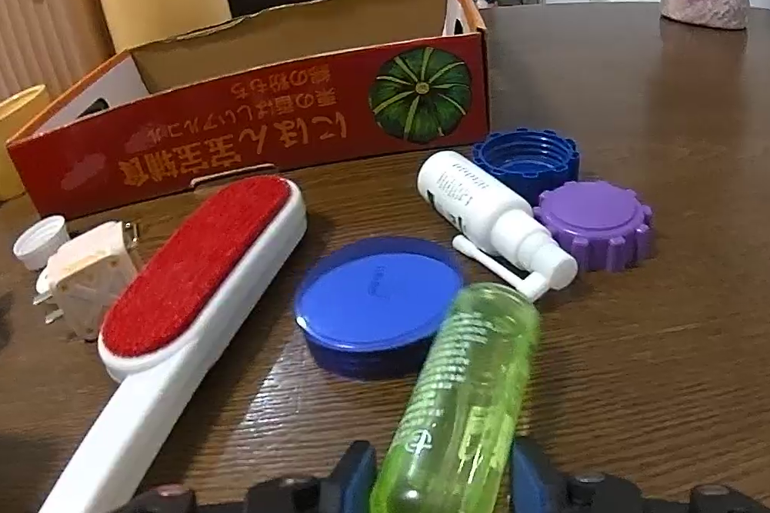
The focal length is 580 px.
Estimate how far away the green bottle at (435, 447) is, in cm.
13.6
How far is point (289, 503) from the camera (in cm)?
8.6
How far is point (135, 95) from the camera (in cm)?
46.6
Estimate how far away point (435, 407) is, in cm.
13.7
